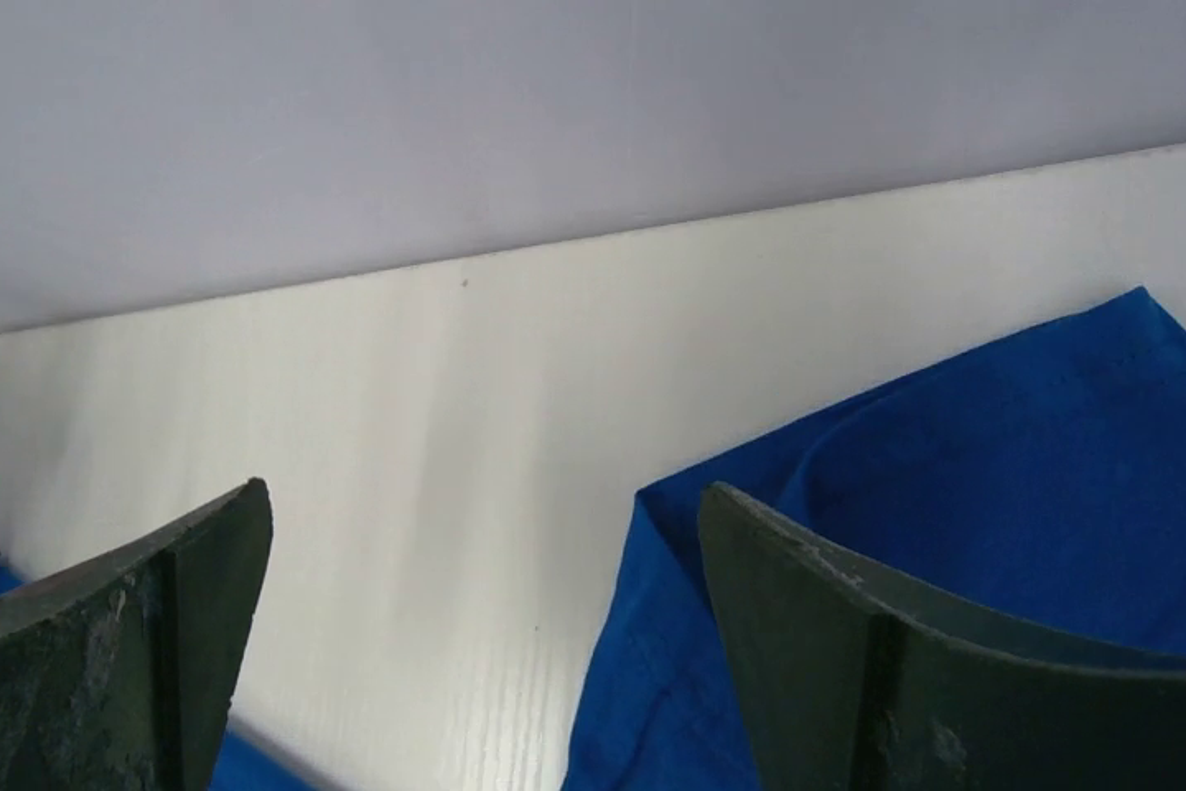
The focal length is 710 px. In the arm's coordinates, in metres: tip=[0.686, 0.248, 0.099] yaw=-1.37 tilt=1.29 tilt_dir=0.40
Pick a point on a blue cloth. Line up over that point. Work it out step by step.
Blue cloth: pixel (999, 473)
Going straight down, the gripper lands at: (608, 540)
Error right in the picture ≈ 0.092 m
Error up in the picture ≈ 0.005 m
Picture right, in the arm's axes = (cos(yaw), sin(yaw)) = (cos(-1.37), sin(-1.37)) = (0.199, -0.980)
Picture up, in the arm's axes = (-sin(yaw), cos(yaw)) = (0.980, 0.199)
Move = error right · picture right + error up · picture up = 0.092 · (0.199, -0.980) + 0.005 · (0.980, 0.199) = (0.023, -0.089) m
Target = tip + move = (0.686, 0.248) + (0.023, -0.089) = (0.709, 0.159) m
Length of the move = √(0.023² + (-0.089)²) = 0.092 m
Lined up already (within 0.02 m)? 0.092 ≥ 0.02, so no
